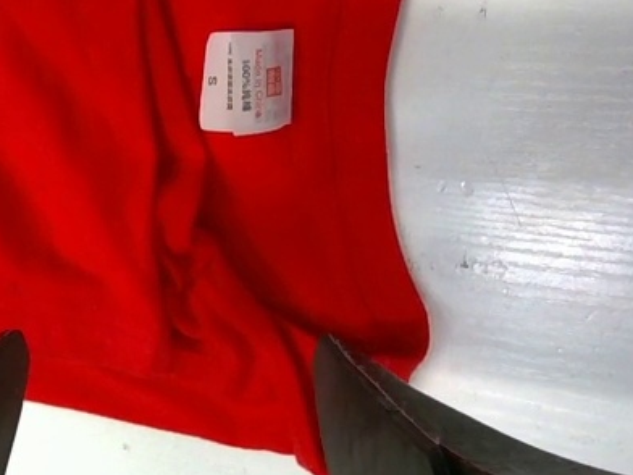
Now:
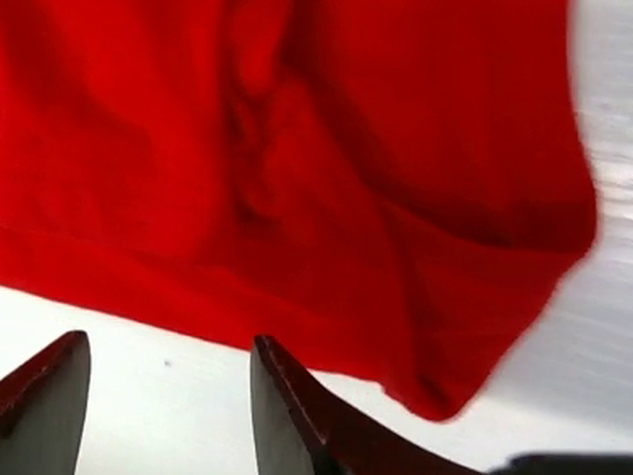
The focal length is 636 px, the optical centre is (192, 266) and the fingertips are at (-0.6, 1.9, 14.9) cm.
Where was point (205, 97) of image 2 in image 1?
[143, 256]
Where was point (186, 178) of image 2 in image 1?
[131, 312]
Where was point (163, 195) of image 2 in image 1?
[115, 323]
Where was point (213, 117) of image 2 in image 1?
[150, 267]
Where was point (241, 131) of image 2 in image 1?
[170, 278]
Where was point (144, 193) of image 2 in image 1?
[100, 321]
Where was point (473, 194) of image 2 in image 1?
[343, 317]
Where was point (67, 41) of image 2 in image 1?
[38, 213]
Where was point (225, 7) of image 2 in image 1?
[154, 195]
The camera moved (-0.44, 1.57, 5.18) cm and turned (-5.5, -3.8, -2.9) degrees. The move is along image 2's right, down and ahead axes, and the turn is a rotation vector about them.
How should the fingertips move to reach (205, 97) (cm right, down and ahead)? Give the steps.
Same point in image 1: (143, 256)
Lens distortion: small
Corrected for the turn = (143, 256) rotated by (5.5, 3.8, 2.9) degrees = (187, 193)
Disparity in y = 193 - 97 = 96 px
Pixels from centre = 193 - 266 = -73 px
Depth = (focal length * move down - pixels from centre * move ahead) / disparity = (636 * 1.57 - (-73) * 5.18) / 96 = (998.52 - (-378.14)) / 96 = 1376.66 / 96 = 14.3 cm
Right of the camera = (x - centre x) * depth / focal length = (205 - 192) * 14.3 / 636 = 0.3 cm
Down from the camera = (y - centre y) * depth / focal length = (97 - 266) * 14.3 / 636 = -3.8 cm
Offset = (right, down, depth) - fingertips = (0.3, -3.8, 14.3) - (-0.6, 1.9, 14.9) = (0.9, -5.7, -0.6) cm
Between the fingers? no
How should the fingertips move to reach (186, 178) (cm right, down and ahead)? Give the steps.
Same point in image 1: (131, 312)
Lens distortion: small
Corrected for the turn = (131, 312) rotated by (5.5, 3.8, 2.9) degrees = (173, 249)
Disparity in y = 249 - 178 = 71 px
Pixels from centre = 249 - 266 = -17 px
Depth = (focal length * move down - pixels from centre * move ahead) / disparity = (636 * 1.57 - (-17) * 5.18) / 71 = (998.52 - (-88.06)) / 71 = 1086.58 / 71 = 15.3 cm
Right of the camera = (x - centre x) * depth / focal length = (186 - 192) * 15.3 / 636 = -0.1 cm
Down from the camera = (y - centre y) * depth / focal length = (178 - 266) * 15.3 / 636 = -2.1 cm
Offset = (right, down, depth) - fingertips = (-0.1, -2.1, 15.3) - (-0.6, 1.9, 14.9) = (0.5, -4.0, 0.4) cm
Between the fingers? no
